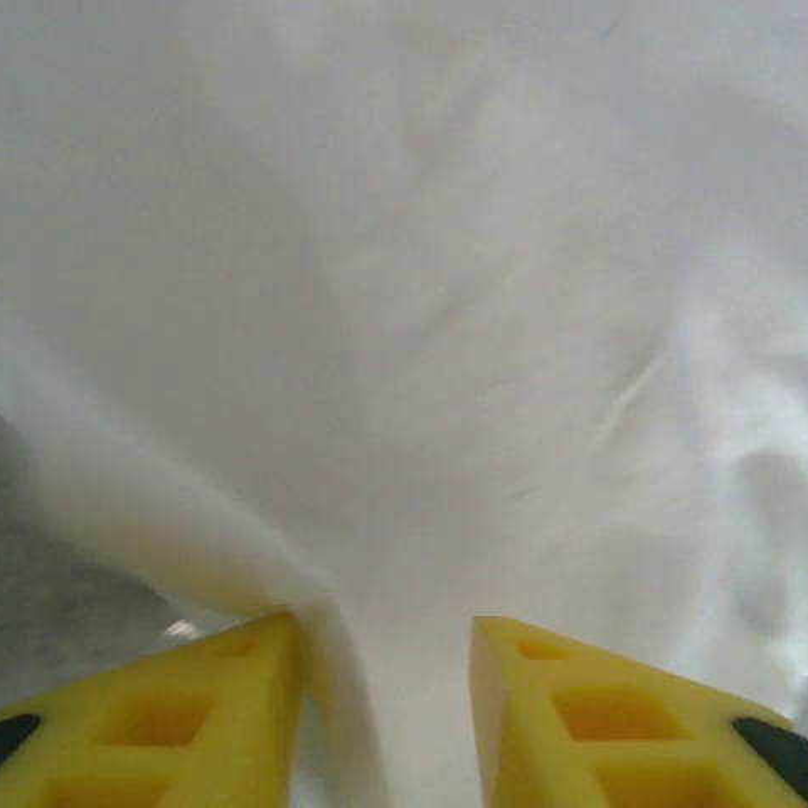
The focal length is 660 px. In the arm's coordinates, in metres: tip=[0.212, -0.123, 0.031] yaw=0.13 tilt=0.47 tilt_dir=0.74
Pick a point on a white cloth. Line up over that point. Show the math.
White cloth: at (391, 318)
Going straight down, the gripper lands at: (335, 589)
Gap right in the picture ≈ 0.010 m
Gap up in the picture ≈ 0.045 m
Picture right, in the arm's axes = (cos(yaw), sin(yaw)) = (cos(0.13), sin(0.13)) = (0.992, 0.130)
Picture up, in the arm's axes = (-sin(yaw), cos(yaw)) = (-0.130, 0.992)
Move = gap right × picture right + gap up × picture up = 0.010 × (0.992, 0.130) + 0.045 × (-0.130, 0.992) = (0.004, 0.046) m
Goal = tip + move = (0.212, -0.123) + (0.004, 0.046) = (0.216, -0.077) m
Length of the move = √(0.004² + 0.046²) = 0.046 m
Lined up before moving (within 0.02 m)? 0.046 ≥ 0.02, so no
